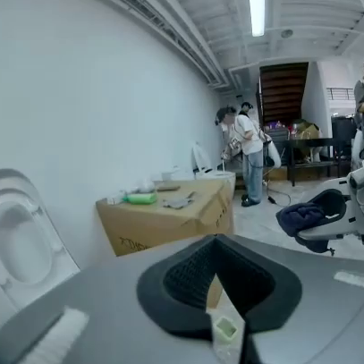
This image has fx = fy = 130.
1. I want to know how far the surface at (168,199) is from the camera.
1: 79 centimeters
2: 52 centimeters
1
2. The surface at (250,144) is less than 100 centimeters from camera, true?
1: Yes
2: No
2
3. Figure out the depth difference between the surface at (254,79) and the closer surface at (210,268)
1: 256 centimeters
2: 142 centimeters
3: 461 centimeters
1
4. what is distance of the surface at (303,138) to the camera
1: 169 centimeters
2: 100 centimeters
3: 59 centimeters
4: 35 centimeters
1
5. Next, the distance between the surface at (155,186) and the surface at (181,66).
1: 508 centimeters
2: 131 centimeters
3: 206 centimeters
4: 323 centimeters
3
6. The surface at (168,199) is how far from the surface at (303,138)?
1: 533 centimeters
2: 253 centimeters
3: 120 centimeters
2
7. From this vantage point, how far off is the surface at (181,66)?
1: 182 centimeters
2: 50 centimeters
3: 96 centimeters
1
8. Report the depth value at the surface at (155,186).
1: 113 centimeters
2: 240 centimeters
1
